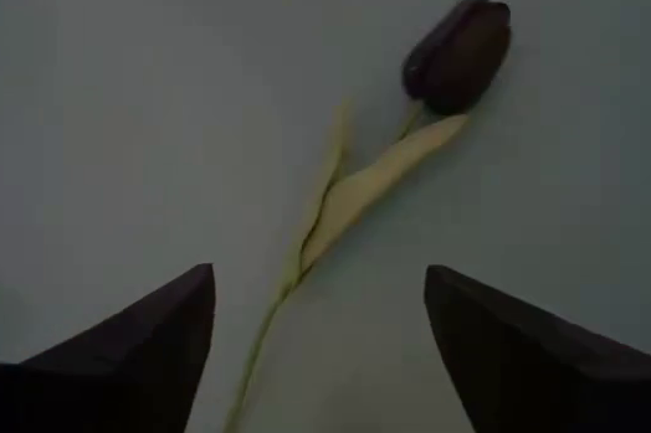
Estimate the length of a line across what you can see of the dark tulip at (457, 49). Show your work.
Actual size ≈ 3.3 cm
Edge pixels: (433, 27), (491, 82)
Size in pixels = √((491 − 433)² + (82 − 27)²) = 80 px
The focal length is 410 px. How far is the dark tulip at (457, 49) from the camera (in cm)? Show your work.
Distance from the camera = focal length × actual size / size in pixels = 410 × 3.3 / 80 = 16.9 cm
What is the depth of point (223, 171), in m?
0.23
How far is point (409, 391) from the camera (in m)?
0.17
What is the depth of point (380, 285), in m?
0.18
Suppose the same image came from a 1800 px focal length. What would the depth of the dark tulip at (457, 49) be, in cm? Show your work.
Distance from the camera = focal length × actual size / size in pixels = 1800 × 3.3 / 80 = 74.2 cm
